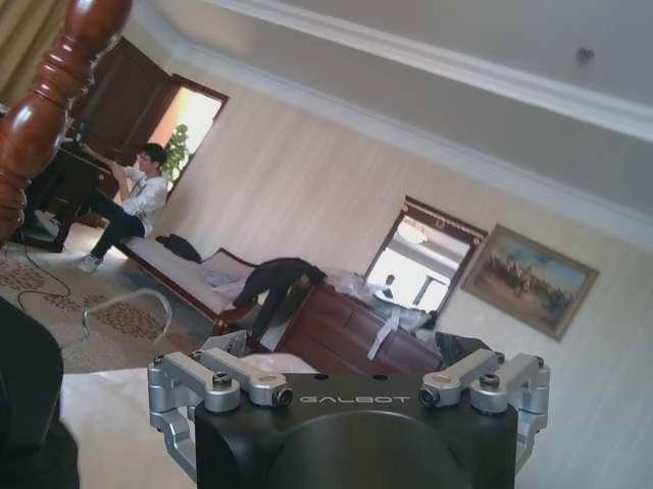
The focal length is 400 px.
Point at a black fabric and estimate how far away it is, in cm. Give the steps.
Pixel: (176, 243)
Edges: (164, 236), (201, 261)
Span in the image = sqrt((201 - 164)**2 + (261 - 236)**2) = 45 px
True span ~ 45.1 cm
Distance = focal length * true span / span in the image = 400 * 45.1 / 45 = 400.9 cm
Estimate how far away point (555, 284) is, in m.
3.07
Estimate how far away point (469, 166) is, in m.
3.48
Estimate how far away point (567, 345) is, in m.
2.96
